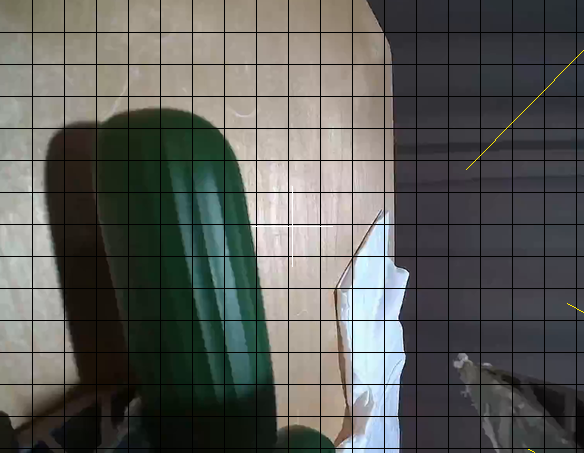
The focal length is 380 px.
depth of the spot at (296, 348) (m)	0.193
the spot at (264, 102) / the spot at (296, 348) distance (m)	0.120
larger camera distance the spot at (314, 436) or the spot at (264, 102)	spot at (264, 102)
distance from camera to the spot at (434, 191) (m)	0.953
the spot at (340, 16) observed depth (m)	0.266
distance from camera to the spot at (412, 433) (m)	1.029
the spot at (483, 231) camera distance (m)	0.909
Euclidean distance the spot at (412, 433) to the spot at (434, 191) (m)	0.720
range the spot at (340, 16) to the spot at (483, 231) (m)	0.803
